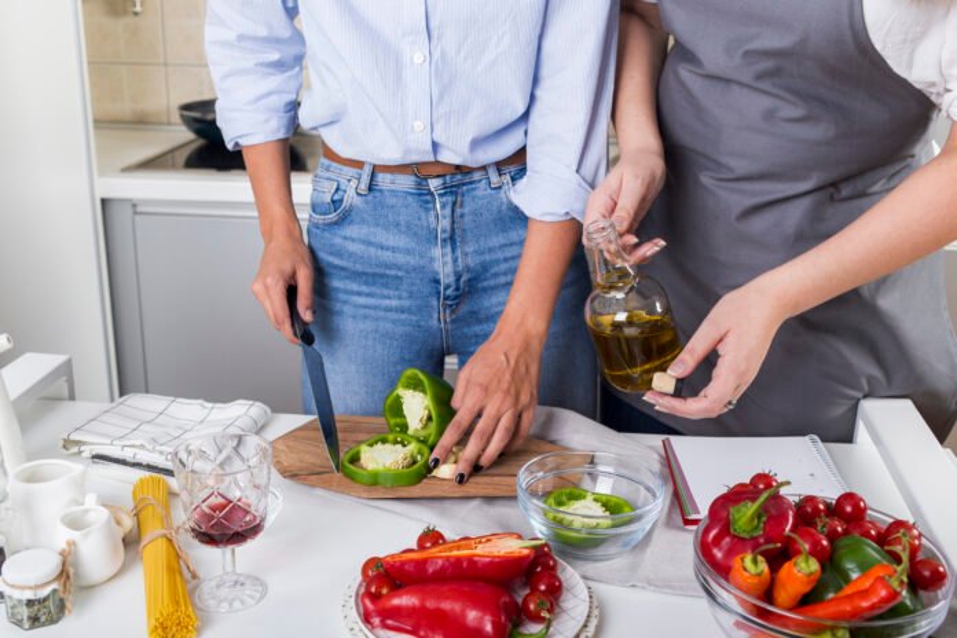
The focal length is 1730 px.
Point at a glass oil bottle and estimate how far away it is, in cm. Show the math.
Position in the image: (627, 315)
Edges: (600, 220), (648, 389)
Span in pixels = sqrt((648 - 600)^2 + (389 - 220)^2) = 176 px
Actual span ≈ 20.9 cm
Depth = focal length * actual span / span in pixels = 1730 * 20.9 / 176 = 205.4 cm
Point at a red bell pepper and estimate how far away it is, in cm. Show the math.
Position in the image: (465, 560)
Edges: (385, 569), (543, 543)
Span in pixels = sqrt((543 - 385)^2 + (569 - 543)^2) = 160 px
Actual span ≈ 16.8 cm
Depth = focal length * actual span / span in pixels = 1730 * 16.8 / 160 = 181.7 cm
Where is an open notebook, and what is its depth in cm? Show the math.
Position in the image: (741, 462)
Edges: (668, 470), (833, 464)
Span in pixels = sqrt((833 - 668)^2 + (470 - 464)^2) = 165 px
Actual span ≈ 20.0 cm
Depth = focal length * actual span / span in pixels = 1730 * 20.0 / 165 = 209.7 cm
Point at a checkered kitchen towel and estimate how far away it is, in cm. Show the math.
Position in the image: (157, 428)
Edges: (61, 444), (267, 411)
Span in pixels = sqrt((267 - 61)^2 + (444 - 411)^2) = 209 px
Actual span ≈ 26.7 cm
Depth = focal length * actual span / span in pixels = 1730 * 26.7 / 209 = 221.0 cm
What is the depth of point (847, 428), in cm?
232.7
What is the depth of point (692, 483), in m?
2.05
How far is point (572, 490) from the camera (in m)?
2.00
